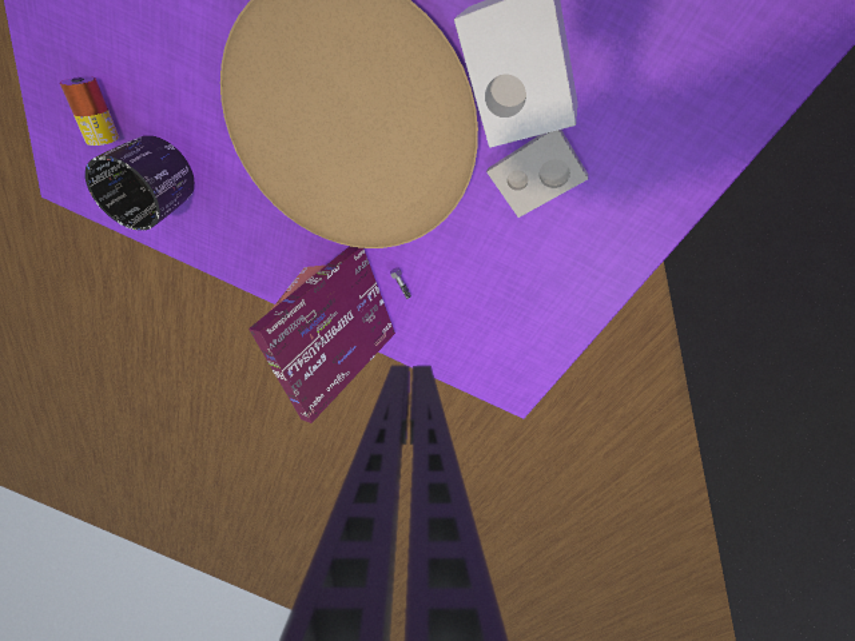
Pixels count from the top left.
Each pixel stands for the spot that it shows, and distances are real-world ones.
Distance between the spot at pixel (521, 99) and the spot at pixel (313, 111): 8.0 inches
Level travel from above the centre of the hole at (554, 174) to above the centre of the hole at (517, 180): 1.3 inches
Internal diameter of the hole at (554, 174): 1.1 inches
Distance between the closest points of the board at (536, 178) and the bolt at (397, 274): 5.9 inches
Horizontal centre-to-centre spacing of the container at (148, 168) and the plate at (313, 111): 9.7 inches
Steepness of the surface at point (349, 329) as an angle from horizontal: 71°
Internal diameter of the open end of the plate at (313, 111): 9.8 inches
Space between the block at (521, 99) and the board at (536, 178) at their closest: 0.5 inches
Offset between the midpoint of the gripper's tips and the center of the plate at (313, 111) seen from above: 6.9 inches
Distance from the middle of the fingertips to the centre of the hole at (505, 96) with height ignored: 0.7 inches
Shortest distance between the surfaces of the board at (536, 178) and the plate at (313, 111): 0.6 inches
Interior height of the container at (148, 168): 2.3 inches
